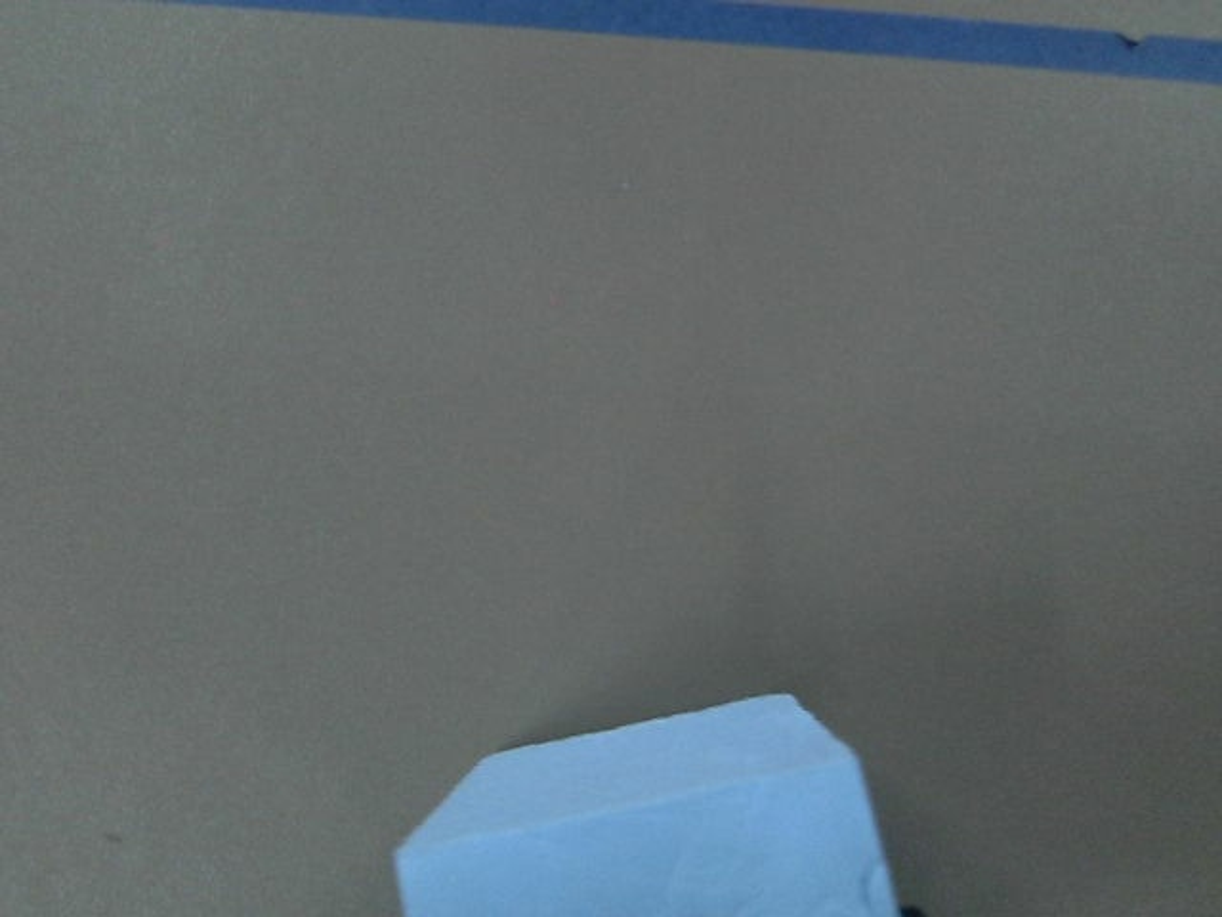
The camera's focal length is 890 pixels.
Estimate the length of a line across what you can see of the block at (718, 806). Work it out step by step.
Physical size: about 6.5 cm
Edges: (438, 806), (871, 806)
Size in pixels = 871 - 438 = 433 px
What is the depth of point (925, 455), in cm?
18.1
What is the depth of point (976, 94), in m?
0.19
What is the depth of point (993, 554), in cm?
17.7
